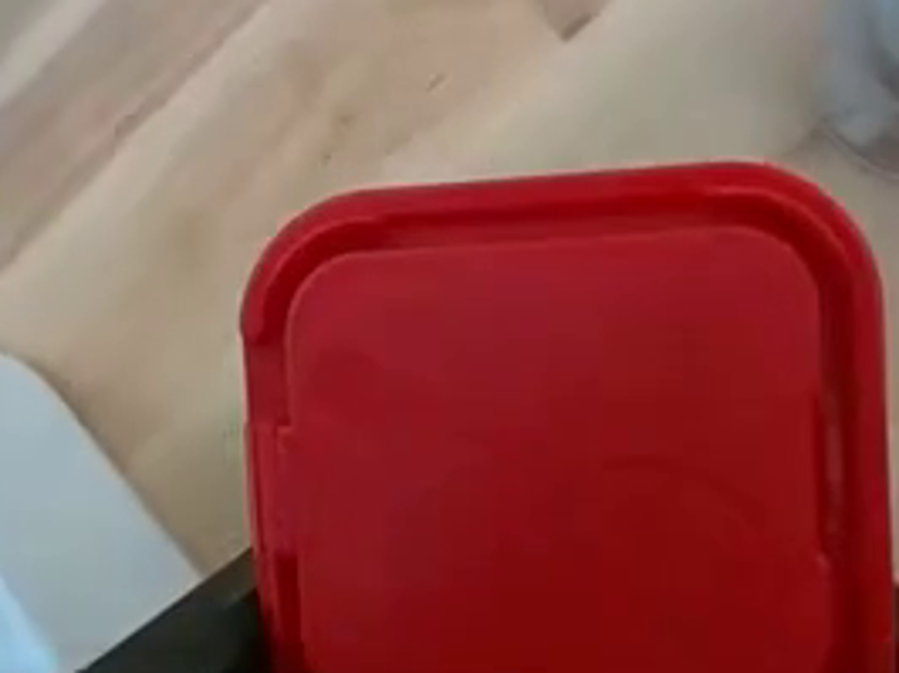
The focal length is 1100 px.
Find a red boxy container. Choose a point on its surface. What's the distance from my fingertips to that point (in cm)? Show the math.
Where the fingertips would meet: at (550, 587), depth ~ 11.0 cm
Red boxy container: at (569, 434), depth ~ 7.6 cm
Ahead = object depth - fingertip depth = 7.6 - 11.0 = -3.4 cm
Right of the fingertips ~ -0.2 cm
Down from the fingertips ~ -1.6 cm
Distance = sqrt(ahead**2 + right**2 + down**2) = sqrt((-3.4)**2 + (-0.2)**2 + (-1.6)**2) = 3.8 cm
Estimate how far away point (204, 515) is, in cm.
21.1
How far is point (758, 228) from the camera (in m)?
0.074
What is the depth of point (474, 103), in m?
0.194
